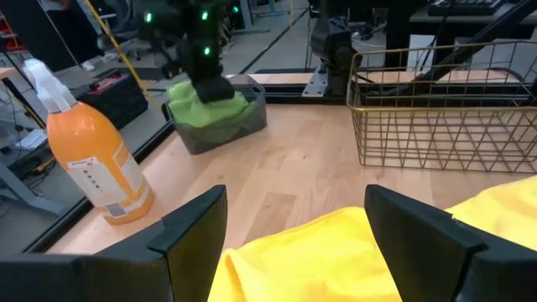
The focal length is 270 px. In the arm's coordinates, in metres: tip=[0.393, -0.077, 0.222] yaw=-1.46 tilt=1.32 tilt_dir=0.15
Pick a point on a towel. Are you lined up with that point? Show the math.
Towel: pixel (336, 251)
Going straight down, the gripper lands: below the image
Gap right in the image: about 0.042 m
Gap up in the image: about 0.120 m
Image right, in the arm's axes = (cos(yaw), sin(yaw)) = (cos(-1.46), sin(-1.46)) = (0.111, -0.994)
Image up, in the arm's axes = (-sin(yaw), cos(yaw)) = (0.994, 0.111)
Move = gap right * image right + gap up * image up = 0.042 * (0.111, -0.994) + 0.120 * (0.994, 0.111) = (0.124, -0.028) m
Target = tip + move = (0.393, -0.077) + (0.124, -0.028) = (0.517, -0.105) m
Distance to move = sqrt(0.124^2 + (-0.028)^2) = 0.127 m
Lined up (within 0.02 m)? 0.127 >= 0.02, so no
